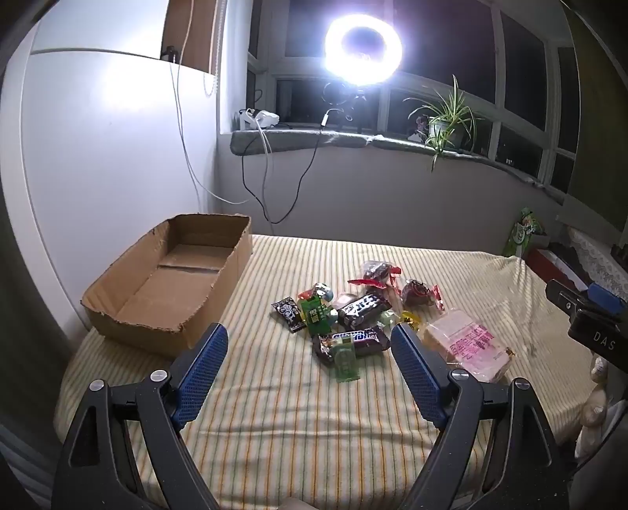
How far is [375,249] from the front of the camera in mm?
448

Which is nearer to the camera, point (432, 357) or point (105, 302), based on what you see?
point (432, 357)

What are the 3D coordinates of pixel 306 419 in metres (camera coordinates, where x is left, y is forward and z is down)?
(0.003, 0.181, 0.140)

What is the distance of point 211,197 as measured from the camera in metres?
0.685

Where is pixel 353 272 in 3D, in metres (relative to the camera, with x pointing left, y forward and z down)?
(-0.071, 0.384, 0.018)

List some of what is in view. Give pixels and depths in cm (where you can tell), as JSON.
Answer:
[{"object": "ring light", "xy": [363, 49]}, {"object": "potted plant", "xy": [448, 126], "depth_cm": 59.5}, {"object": "empty cardboard box", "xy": [173, 283], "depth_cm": 32.4}]

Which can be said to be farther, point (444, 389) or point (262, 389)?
point (262, 389)

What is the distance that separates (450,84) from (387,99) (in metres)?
0.491

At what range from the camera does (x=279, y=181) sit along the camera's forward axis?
72.4cm

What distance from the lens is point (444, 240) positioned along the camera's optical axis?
81.6 centimetres

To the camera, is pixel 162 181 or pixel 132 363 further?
pixel 162 181

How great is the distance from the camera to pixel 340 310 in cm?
28.5

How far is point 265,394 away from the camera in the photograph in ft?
0.658

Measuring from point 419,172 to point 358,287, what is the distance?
54.9 cm

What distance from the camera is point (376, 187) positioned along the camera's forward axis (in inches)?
28.58

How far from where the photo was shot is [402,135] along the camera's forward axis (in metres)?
1.213

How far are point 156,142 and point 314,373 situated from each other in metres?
0.488
